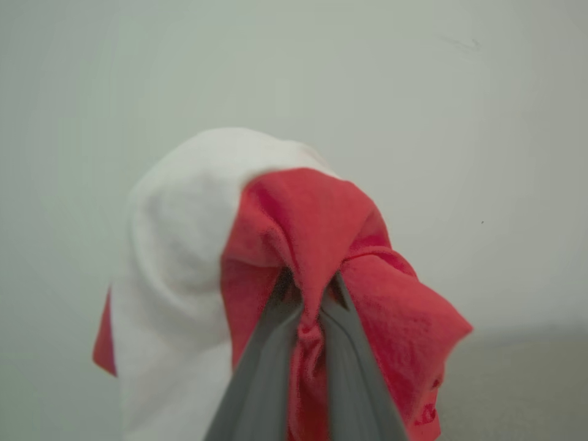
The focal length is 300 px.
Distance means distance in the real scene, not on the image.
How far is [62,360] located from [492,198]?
767 mm

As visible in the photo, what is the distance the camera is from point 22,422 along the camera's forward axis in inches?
19.34

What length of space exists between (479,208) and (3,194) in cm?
70.9

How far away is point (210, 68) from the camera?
15.70 inches

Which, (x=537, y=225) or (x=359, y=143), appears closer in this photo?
(x=359, y=143)

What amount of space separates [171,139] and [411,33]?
0.363 meters

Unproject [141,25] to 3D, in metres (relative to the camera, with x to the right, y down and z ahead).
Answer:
(-0.182, -0.233, 0.376)

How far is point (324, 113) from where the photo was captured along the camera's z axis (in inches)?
17.05

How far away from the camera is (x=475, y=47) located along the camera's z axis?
17.08 inches

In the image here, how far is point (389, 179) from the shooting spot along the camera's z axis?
471 millimetres

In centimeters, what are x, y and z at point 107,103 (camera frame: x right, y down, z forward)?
(-23.4, -14.6, 39.3)

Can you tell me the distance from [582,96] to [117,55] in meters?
0.716

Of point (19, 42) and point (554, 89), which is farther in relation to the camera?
point (554, 89)

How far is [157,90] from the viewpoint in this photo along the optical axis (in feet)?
1.302

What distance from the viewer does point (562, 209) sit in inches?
20.48

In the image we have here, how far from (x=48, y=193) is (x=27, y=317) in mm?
200

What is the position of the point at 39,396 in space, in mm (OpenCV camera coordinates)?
(-432, 296, 483)

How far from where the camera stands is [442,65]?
435 mm

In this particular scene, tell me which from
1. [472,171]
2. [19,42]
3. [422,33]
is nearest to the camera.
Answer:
[19,42]

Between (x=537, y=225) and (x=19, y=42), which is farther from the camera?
(x=537, y=225)

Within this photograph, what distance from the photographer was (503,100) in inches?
18.20

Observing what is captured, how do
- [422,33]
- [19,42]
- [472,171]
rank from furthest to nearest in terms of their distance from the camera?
[472,171]
[422,33]
[19,42]

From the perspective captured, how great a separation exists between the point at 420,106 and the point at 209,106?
11.97 inches
